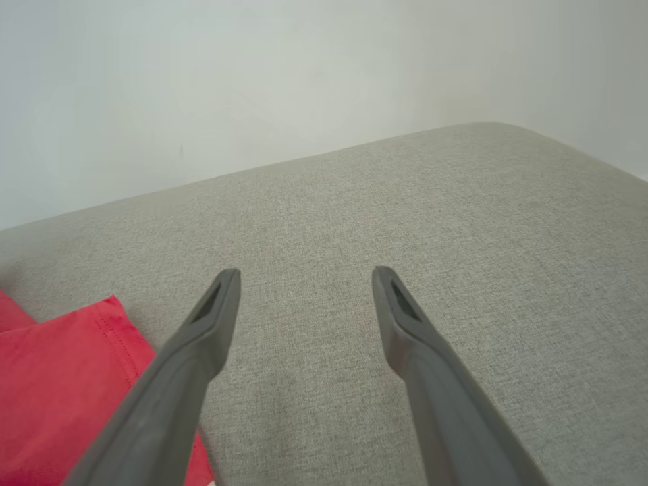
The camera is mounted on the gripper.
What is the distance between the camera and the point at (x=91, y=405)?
152 millimeters.
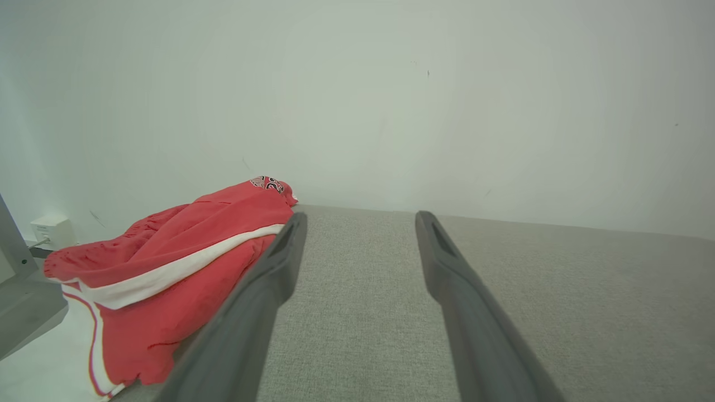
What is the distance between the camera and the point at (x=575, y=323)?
256 millimeters.
